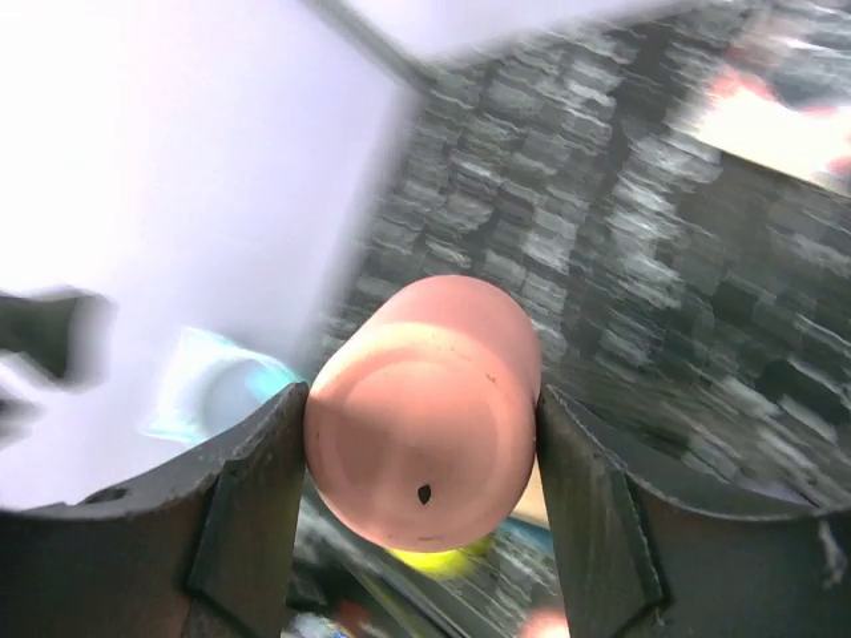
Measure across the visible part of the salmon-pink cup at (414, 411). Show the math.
True span: about 5.7 cm
Edges: (308, 402), (533, 423)
Span in pixels = sqrt((533 - 308)^2 + (423 - 402)^2) = 226 px
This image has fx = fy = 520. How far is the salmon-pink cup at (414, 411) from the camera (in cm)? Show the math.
Depth = focal length * true span / span in pixels = 520 * 5.7 / 226 = 13.1 cm
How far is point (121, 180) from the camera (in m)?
0.671
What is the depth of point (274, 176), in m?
0.796
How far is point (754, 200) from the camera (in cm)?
46.7
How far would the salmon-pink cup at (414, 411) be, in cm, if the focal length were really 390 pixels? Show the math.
Depth = focal length * true span / span in pixels = 390 * 5.7 / 226 = 9.8 cm
